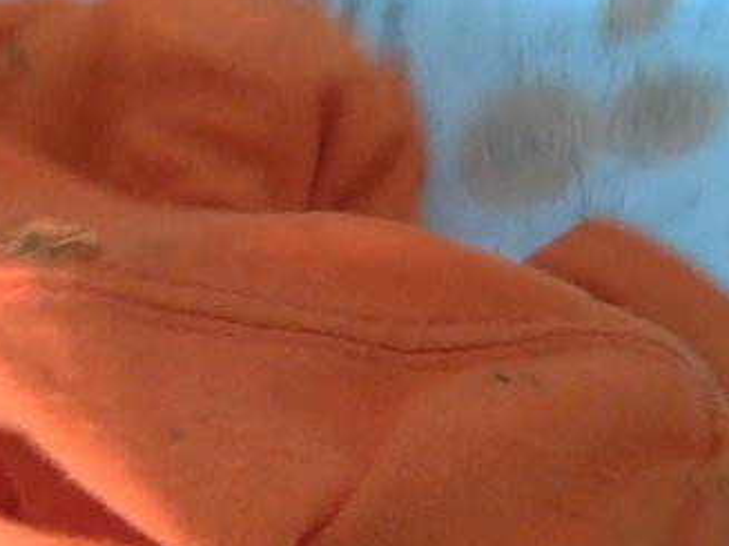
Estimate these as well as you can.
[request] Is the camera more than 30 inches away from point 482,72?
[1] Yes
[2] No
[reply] 2
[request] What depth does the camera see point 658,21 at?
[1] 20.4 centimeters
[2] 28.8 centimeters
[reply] 2
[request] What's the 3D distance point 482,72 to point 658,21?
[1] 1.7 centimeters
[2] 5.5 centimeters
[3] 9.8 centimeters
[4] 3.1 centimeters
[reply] 2
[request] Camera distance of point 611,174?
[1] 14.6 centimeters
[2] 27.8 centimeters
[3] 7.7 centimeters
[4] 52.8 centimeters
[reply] 2
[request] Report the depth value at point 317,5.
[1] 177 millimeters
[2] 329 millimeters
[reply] 2
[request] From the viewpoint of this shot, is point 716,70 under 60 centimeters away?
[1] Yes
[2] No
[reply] 1
